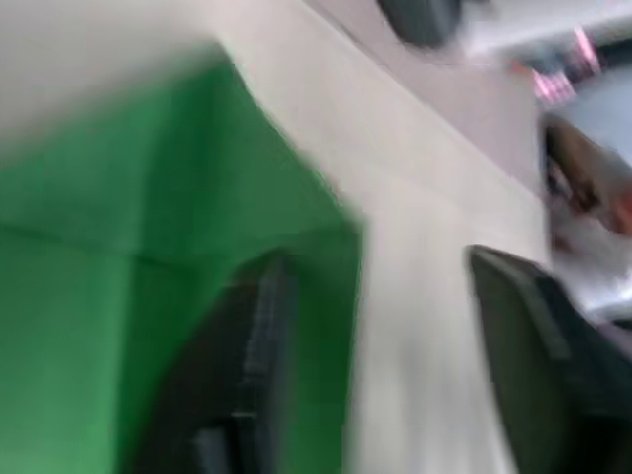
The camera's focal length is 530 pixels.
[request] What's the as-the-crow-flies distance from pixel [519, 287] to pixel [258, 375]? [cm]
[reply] About 4.3 cm.
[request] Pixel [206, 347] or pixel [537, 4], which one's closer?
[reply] It looks like pixel [206, 347] is nearer.
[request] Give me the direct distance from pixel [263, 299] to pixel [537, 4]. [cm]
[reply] That's roughly 38.8 cm.
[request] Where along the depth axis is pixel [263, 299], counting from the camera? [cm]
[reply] 8.0 cm, roughly.
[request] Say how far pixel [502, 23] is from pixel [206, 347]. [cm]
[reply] Close to 38.8 cm.
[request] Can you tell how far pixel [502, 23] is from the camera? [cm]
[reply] About 38.2 cm.
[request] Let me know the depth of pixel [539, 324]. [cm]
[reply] 7.3 cm or so.
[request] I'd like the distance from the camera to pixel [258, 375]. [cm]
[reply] 6.8 cm, roughly.
